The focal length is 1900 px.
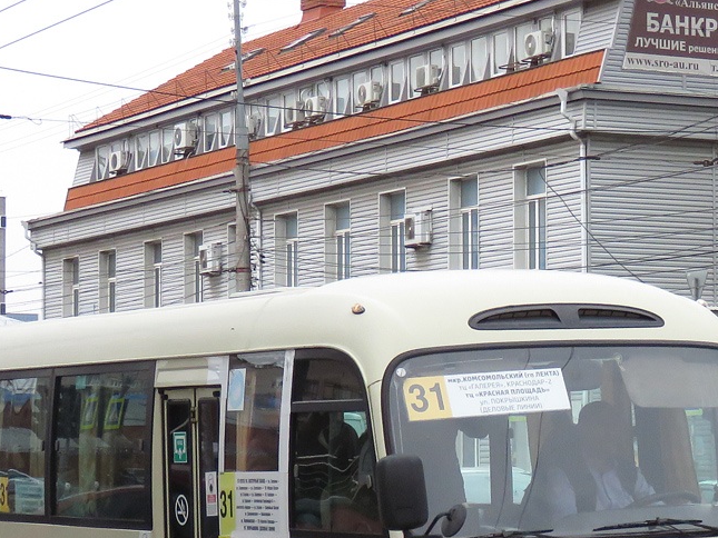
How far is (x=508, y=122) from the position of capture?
124 ft

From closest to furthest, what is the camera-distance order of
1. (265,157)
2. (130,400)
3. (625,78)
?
(130,400), (625,78), (265,157)

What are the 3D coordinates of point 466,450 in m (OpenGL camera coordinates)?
(0.45, -0.76, -7.93)

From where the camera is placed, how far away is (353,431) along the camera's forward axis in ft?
26.8

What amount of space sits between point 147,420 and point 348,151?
1302 inches

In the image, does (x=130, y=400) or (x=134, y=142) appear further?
(x=134, y=142)

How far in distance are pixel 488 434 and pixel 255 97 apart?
40.7 m

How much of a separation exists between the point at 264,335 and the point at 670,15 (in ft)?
94.7

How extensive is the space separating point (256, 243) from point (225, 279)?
2.10 meters

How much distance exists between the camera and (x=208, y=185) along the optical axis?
158ft

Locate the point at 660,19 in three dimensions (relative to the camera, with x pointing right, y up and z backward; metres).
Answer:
(5.78, 4.79, -36.54)

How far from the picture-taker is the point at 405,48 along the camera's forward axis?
4185 centimetres

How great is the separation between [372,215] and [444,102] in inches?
138

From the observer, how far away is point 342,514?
8152mm

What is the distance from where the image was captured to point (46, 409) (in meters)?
11.0

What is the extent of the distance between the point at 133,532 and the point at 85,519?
2.02 ft

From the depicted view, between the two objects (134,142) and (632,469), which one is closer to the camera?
(632,469)

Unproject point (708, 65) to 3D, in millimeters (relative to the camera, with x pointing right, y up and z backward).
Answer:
(6834, 3998, -37188)

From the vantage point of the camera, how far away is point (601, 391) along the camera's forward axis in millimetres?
8242

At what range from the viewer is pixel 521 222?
124 feet

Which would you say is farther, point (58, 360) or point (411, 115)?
point (411, 115)

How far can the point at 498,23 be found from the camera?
1534 inches

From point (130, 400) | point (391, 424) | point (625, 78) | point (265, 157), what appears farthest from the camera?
point (265, 157)
